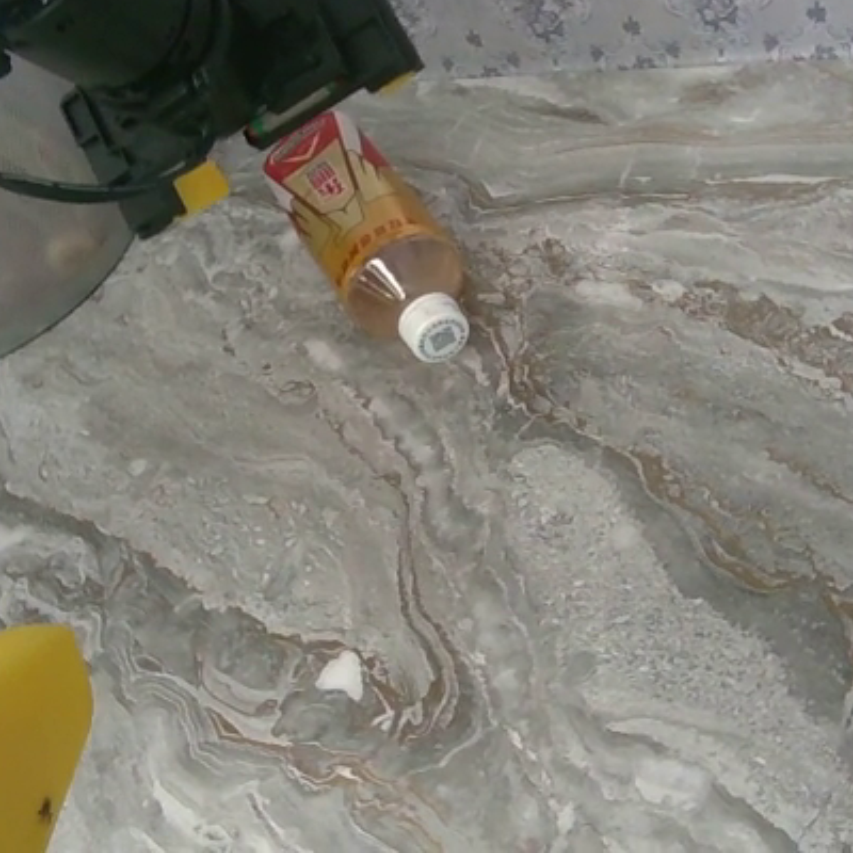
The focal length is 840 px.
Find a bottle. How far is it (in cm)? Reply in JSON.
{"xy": [391, 261], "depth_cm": 40.2}
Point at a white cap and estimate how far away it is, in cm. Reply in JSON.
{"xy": [433, 329], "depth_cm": 38.7}
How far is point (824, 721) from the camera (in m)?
0.277
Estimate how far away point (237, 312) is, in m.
0.502
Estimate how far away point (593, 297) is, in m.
0.429
